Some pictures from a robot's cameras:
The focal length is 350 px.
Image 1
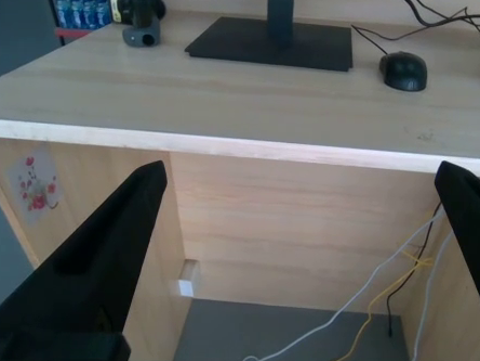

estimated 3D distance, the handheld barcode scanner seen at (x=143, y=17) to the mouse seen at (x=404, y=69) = 36.2 cm
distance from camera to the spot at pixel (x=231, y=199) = 94.1 cm
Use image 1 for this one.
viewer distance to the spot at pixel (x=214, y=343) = 109.2 cm
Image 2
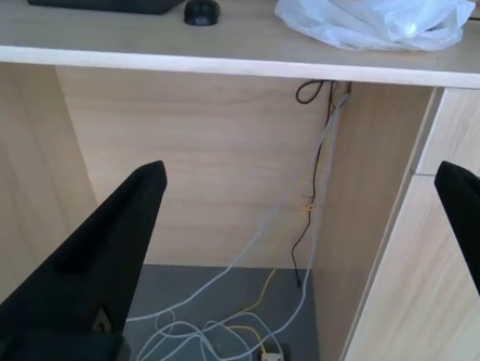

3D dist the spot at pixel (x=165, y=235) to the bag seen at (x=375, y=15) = 100.3 cm
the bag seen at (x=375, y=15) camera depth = 37.3 cm
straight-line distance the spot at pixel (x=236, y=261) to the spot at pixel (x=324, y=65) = 97.7 cm
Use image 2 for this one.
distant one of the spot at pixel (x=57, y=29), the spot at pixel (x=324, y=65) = the spot at pixel (x=57, y=29)
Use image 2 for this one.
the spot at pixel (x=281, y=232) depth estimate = 115.0 cm
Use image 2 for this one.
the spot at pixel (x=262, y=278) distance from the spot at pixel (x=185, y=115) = 61.9 cm
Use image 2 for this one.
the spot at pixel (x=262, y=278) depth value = 121.0 cm
